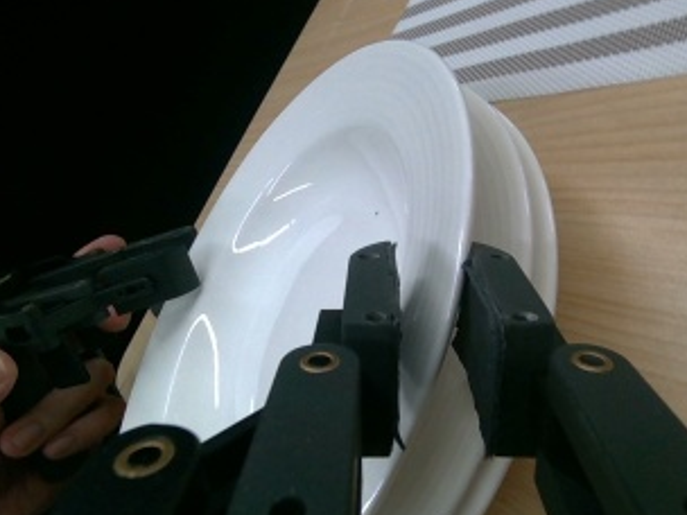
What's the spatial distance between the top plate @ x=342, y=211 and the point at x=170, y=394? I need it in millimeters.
120 mm

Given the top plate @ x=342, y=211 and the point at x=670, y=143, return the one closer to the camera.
the point at x=670, y=143

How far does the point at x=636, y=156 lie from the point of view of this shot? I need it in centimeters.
15 cm

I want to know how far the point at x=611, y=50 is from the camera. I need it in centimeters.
18 cm

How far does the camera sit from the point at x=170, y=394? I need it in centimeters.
24 cm

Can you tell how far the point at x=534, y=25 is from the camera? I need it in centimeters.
22 cm

